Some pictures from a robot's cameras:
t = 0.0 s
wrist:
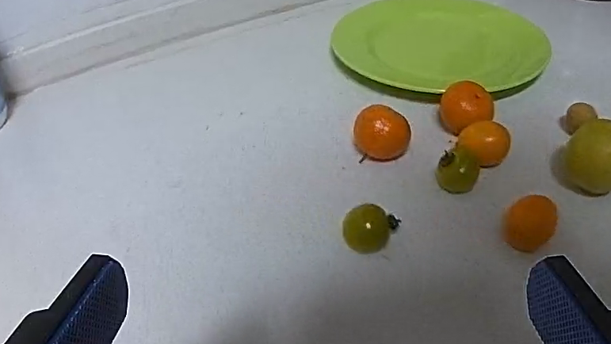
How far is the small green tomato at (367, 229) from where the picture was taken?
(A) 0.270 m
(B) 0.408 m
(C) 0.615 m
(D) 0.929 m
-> (A) 0.270 m
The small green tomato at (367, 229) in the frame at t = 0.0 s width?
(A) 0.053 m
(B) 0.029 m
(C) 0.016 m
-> (B) 0.029 m
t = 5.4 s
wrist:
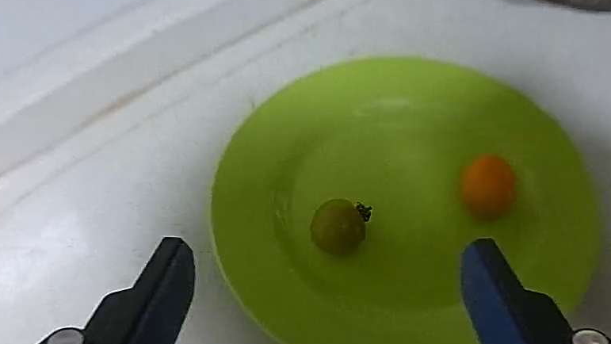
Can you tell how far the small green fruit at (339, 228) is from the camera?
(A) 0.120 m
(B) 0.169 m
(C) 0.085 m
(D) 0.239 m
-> (D) 0.239 m
